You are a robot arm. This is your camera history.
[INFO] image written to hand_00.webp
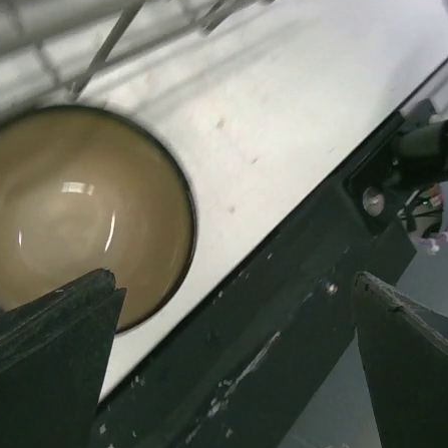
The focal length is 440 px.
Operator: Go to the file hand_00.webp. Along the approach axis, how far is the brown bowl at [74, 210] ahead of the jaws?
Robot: Approximately 3.8 inches.
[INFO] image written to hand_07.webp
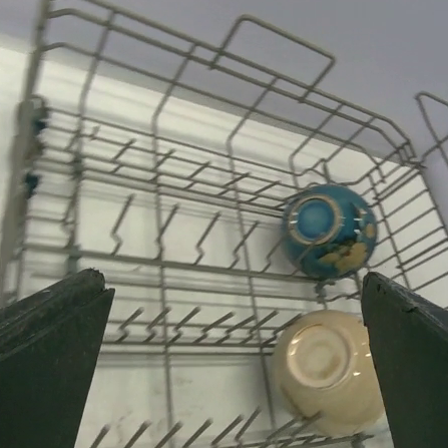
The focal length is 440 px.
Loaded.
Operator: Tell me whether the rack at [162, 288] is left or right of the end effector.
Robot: Left.
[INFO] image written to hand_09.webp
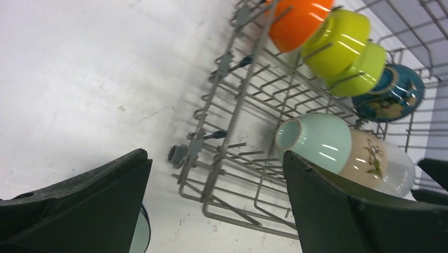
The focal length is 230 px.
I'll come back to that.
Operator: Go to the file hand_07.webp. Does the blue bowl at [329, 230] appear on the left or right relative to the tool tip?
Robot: Right.
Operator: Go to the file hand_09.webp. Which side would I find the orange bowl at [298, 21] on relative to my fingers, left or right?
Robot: Right.
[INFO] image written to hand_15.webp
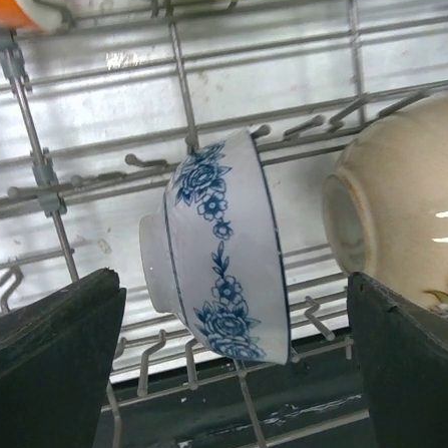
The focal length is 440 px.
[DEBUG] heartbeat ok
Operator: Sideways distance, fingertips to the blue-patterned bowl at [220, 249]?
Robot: Left 0.2 inches.
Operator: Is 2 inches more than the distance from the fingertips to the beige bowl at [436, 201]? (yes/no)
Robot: No.
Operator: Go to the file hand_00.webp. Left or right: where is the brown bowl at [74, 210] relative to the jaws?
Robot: Left.
